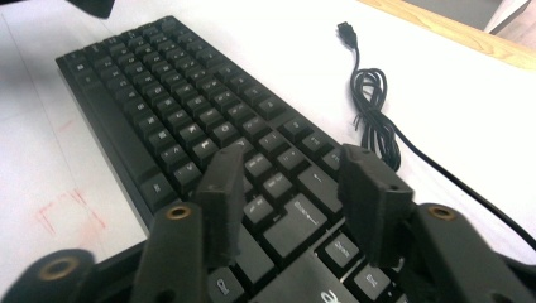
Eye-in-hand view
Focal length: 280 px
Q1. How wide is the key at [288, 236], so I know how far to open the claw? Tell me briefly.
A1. Approximately 19 millimeters.

